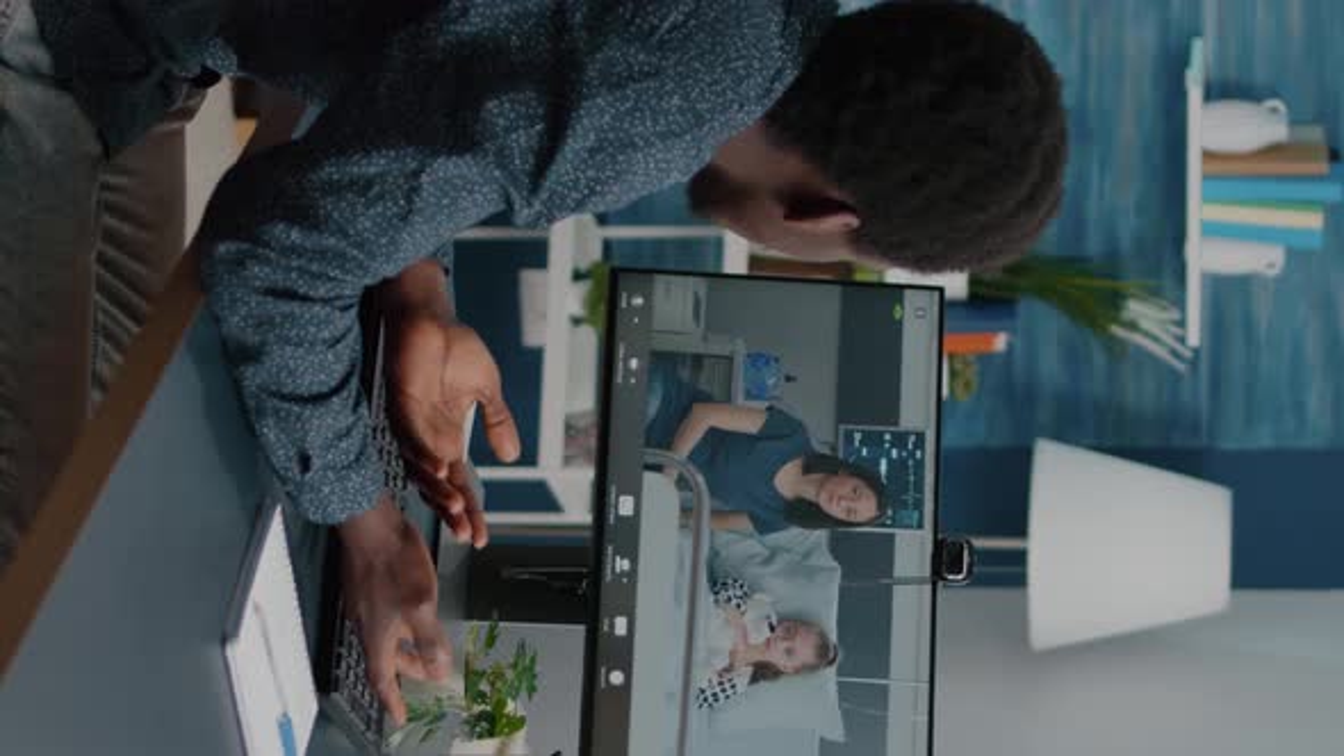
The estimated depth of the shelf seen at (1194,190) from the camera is 3.96 m.
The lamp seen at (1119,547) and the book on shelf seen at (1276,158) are 0.80 m apart.
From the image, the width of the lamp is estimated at 0.26 m.
